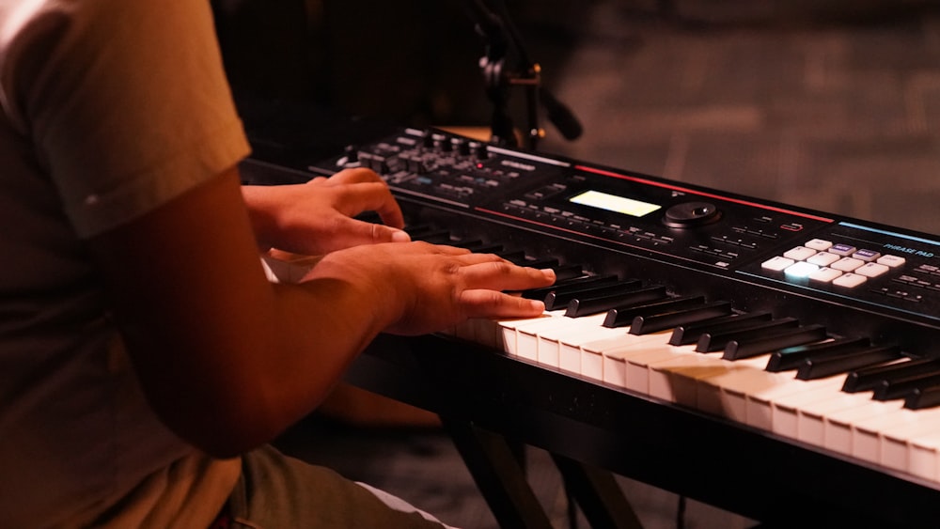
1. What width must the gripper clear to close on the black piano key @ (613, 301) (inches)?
0.3 inches
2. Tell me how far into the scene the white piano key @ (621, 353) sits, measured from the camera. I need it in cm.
114.6 centimeters
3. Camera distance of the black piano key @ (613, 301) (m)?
1.233 meters
